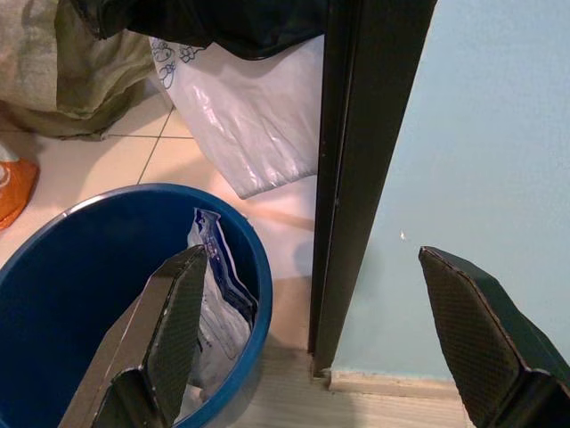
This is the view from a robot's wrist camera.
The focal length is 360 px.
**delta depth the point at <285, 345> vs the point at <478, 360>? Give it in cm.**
57.8cm

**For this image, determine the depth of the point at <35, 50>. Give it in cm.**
72.0cm

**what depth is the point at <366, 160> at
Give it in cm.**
17.8cm

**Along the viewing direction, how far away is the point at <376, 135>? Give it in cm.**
16.3cm

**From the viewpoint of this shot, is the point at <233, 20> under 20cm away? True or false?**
false

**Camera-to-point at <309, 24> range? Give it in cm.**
42.5cm

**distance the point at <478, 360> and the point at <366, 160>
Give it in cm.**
11.4cm

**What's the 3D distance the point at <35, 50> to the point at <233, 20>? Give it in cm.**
53.3cm

